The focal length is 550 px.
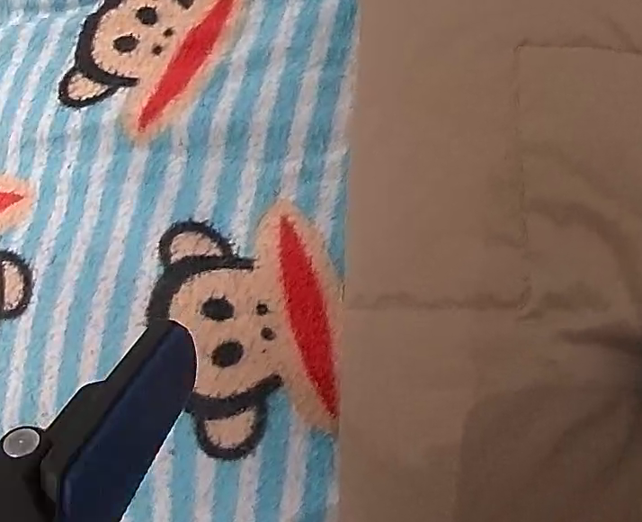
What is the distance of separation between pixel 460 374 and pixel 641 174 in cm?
5.6

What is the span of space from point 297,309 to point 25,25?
0.584 feet

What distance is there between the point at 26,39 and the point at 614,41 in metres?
0.24

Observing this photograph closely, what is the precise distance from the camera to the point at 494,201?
110mm

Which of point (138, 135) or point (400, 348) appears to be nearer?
point (400, 348)

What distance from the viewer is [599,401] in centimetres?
10.1

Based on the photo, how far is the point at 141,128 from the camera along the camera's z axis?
0.675ft

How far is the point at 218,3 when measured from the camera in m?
0.21

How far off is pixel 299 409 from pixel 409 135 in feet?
0.34

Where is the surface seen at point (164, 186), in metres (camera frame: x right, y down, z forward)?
(-0.060, -0.026, 0.202)

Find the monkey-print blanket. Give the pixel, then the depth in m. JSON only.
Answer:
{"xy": [53, 55], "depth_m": 0.212}

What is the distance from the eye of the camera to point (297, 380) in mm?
188

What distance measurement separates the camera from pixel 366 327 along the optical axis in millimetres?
129

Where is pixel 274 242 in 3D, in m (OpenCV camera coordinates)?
(-0.017, -0.006, 0.198)

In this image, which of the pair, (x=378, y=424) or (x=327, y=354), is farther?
(x=327, y=354)

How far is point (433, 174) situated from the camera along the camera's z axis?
0.388ft

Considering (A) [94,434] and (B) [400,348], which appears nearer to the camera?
(A) [94,434]

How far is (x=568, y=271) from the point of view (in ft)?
0.34
